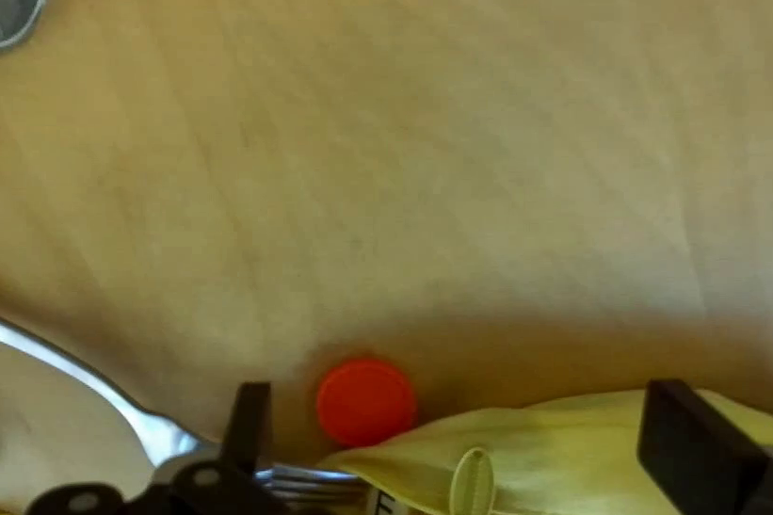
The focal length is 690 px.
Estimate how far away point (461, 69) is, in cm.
18.2
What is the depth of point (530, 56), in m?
0.180
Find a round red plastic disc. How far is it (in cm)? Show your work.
Location: (367, 395)
Edge pixels: (317, 414), (412, 389)
Apparent size = √((412 - 317)² + (414 - 389)²) = 98 px
True size ≈ 3.1 cm
Distance = focal length · true size / apparent size = 690 · 3.1 / 98 = 21.8 cm
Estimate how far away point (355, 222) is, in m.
0.201
